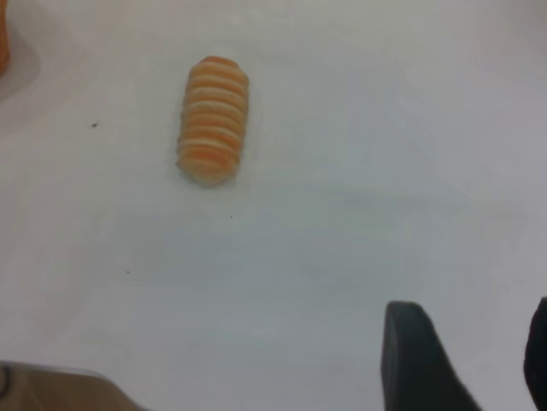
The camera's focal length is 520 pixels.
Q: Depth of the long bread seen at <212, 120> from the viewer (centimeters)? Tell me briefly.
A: Roughly 49.2cm from the viewpoint.
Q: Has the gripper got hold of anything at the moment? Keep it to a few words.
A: no, nothing
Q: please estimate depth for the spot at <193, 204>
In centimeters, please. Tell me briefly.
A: Around 49.3cm.
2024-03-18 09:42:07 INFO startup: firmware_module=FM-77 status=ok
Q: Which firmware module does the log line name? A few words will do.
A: FM-77
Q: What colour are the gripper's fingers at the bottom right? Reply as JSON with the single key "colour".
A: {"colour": "black"}
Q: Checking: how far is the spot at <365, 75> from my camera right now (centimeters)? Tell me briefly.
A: 58.1cm from the camera.
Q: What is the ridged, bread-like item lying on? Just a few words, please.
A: a pale, flat surface
